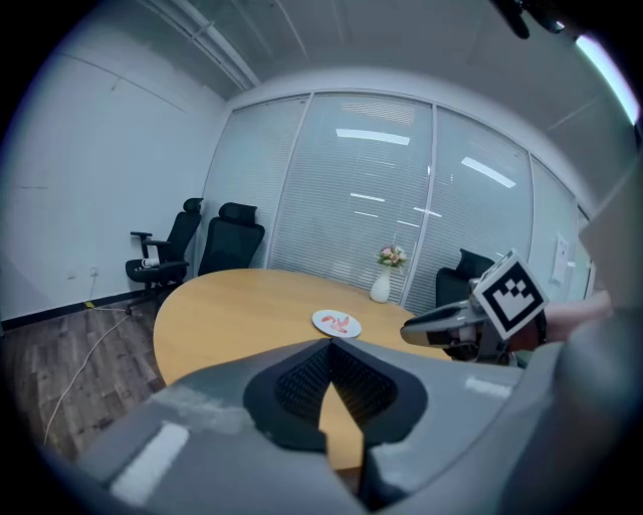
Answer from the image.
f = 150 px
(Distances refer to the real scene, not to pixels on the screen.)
Straight-line distance, pixel column 433, row 190 to pixel column 386, row 212: 38 centimetres.
Between the plate at column 337, row 323 and pixel column 410, row 247, the one more in the foreground is the plate at column 337, row 323.
Pixel column 327, row 194 has a depth from the camera of 103 centimetres.
